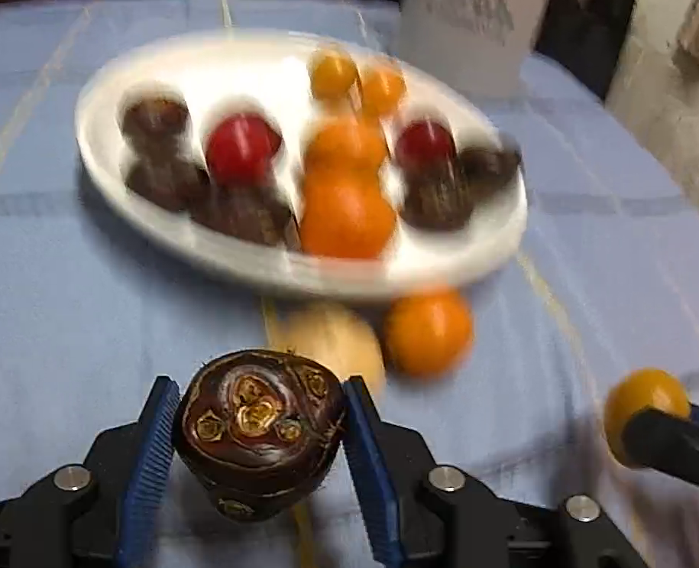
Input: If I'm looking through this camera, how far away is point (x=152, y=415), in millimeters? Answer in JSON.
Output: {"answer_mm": 95}
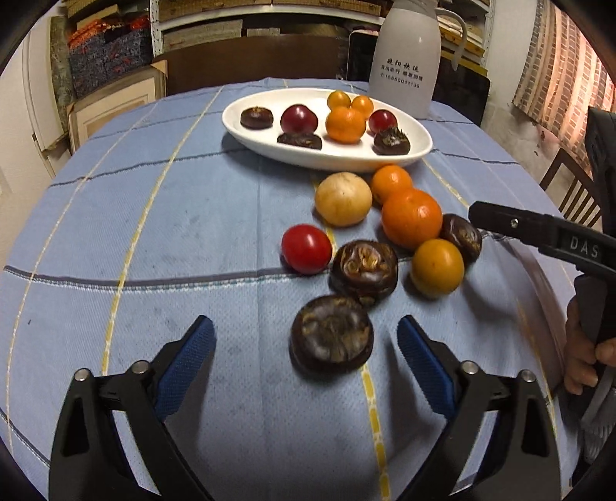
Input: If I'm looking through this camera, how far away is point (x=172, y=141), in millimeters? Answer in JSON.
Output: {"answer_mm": 267}
